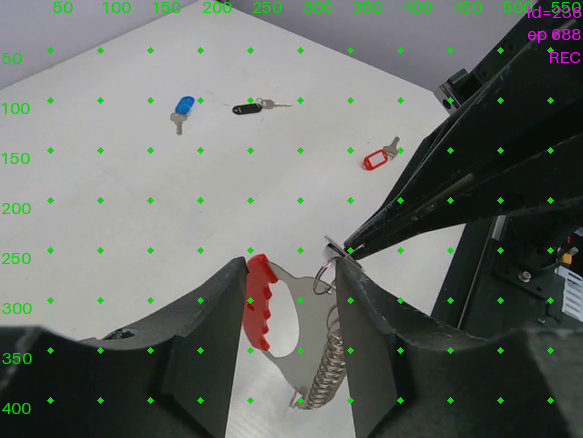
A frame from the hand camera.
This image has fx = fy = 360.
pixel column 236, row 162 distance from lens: 51 centimeters
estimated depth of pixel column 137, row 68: 62 centimeters
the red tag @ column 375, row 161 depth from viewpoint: 54 centimeters
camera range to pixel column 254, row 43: 71 centimeters
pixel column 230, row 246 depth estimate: 43 centimeters
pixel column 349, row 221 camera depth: 47 centimeters
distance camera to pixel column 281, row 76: 65 centimeters
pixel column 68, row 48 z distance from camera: 61 centimeters
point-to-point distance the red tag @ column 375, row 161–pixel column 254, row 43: 38 centimeters
